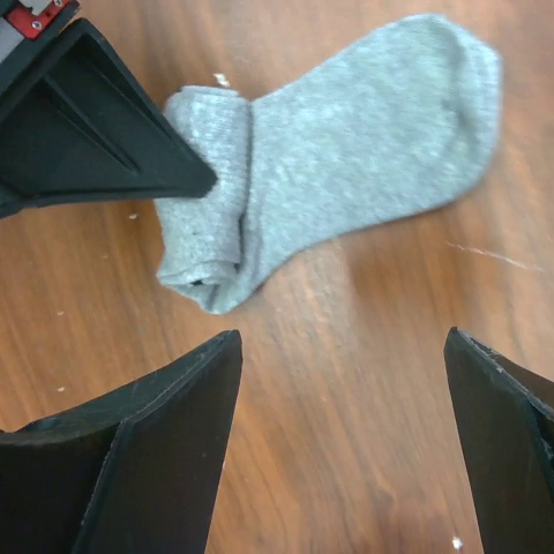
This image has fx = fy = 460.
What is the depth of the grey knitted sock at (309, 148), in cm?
20.4
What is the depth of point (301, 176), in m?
0.225
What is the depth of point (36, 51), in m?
0.135
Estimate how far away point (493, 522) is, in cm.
10.2
